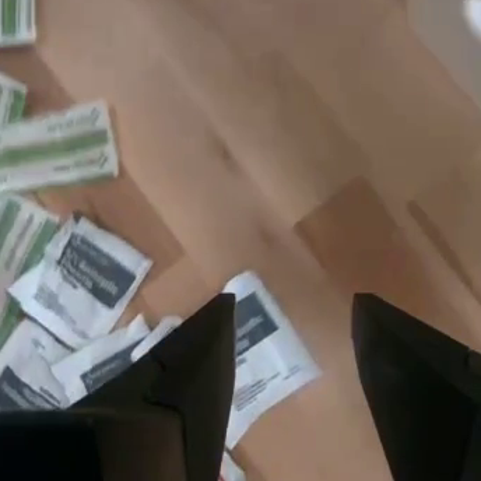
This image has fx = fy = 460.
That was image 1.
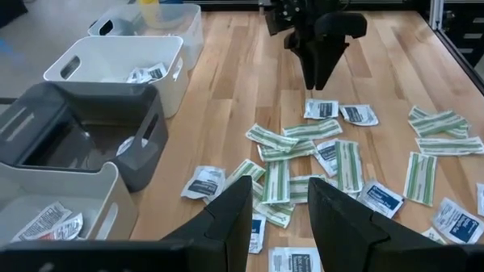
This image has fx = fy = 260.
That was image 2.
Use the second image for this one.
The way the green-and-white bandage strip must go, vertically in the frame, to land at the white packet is down.
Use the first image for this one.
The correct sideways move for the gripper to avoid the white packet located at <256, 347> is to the right.
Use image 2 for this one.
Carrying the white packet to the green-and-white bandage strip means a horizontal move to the left in the frame.
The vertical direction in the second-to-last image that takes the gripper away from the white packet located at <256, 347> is up.
